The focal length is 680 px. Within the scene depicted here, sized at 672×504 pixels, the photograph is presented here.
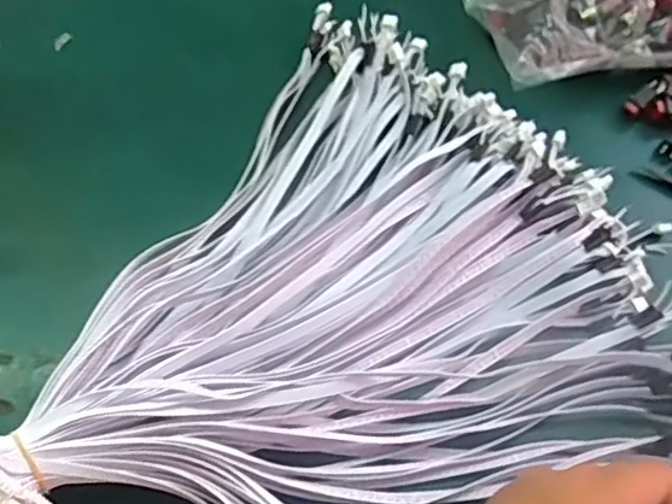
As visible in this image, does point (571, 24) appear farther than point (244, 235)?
Yes

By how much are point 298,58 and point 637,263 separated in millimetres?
261

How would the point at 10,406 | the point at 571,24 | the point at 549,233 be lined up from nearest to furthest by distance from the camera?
the point at 10,406
the point at 549,233
the point at 571,24

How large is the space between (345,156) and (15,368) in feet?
0.806

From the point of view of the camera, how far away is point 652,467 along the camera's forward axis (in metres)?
0.287

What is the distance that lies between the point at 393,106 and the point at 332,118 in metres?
0.041

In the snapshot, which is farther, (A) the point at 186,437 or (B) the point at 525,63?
(B) the point at 525,63

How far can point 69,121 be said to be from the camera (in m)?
0.489

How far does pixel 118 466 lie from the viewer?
32.3cm

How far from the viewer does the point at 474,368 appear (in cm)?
38.3

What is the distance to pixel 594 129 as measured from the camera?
18.80 inches

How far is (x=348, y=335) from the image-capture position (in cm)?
38.6

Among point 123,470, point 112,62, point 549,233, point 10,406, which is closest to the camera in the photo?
point 123,470

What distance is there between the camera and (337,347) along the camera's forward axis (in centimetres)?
38.2

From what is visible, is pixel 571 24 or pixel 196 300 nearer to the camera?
pixel 196 300

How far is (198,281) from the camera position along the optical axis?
401mm

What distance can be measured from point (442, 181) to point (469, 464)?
0.173 meters

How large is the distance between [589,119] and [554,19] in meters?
0.070

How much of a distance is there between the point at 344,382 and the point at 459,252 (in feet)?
0.342

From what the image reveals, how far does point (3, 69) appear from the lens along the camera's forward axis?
1.648 ft

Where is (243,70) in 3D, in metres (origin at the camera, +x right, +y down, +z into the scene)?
(-0.067, -0.126, 0.490)

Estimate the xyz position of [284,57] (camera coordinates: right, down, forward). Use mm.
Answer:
(-39, -134, 492)

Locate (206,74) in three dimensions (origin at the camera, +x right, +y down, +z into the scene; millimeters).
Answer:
(-94, -125, 494)
